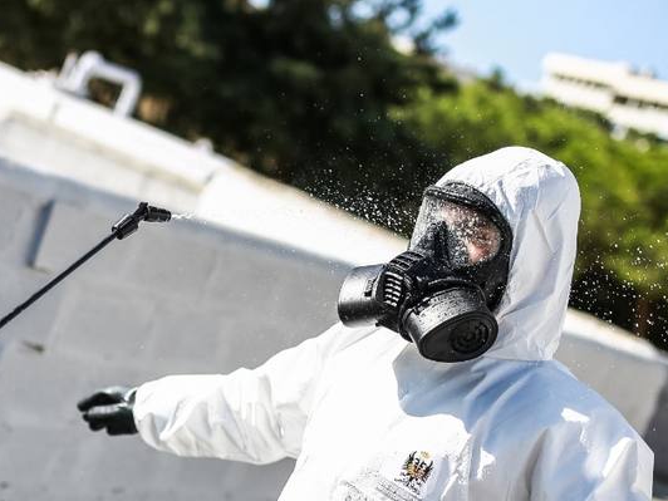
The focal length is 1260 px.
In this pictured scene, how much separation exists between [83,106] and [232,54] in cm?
1399

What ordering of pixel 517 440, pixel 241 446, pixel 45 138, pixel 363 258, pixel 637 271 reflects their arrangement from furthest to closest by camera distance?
pixel 45 138 → pixel 363 258 → pixel 637 271 → pixel 241 446 → pixel 517 440

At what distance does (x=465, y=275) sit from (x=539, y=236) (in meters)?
0.16

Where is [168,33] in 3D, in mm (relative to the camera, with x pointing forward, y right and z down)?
(23665, -3092, -4028)

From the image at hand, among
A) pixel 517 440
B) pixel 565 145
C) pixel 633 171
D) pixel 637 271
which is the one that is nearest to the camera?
pixel 517 440

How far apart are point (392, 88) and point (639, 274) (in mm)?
21540

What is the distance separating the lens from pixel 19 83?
508 inches

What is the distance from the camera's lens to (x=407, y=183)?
4.45m

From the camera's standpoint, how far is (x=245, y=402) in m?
2.68

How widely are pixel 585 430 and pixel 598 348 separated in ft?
13.4

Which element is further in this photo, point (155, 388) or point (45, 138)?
point (45, 138)

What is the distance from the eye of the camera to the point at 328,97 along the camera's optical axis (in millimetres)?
25405

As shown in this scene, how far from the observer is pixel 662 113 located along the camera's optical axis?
273 feet

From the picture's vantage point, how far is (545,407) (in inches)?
90.7

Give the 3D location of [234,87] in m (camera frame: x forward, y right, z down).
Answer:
(24.91, -1.97, -3.17)

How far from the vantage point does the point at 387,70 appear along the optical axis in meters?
25.5

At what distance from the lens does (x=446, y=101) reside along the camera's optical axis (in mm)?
36171

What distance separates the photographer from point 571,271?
102 inches

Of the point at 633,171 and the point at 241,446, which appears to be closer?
the point at 241,446

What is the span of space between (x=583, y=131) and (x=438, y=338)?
32.4 metres

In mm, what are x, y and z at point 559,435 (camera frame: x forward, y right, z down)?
(2255, 396, 328)

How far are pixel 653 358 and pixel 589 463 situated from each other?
4.80 meters

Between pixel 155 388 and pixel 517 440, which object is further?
pixel 155 388
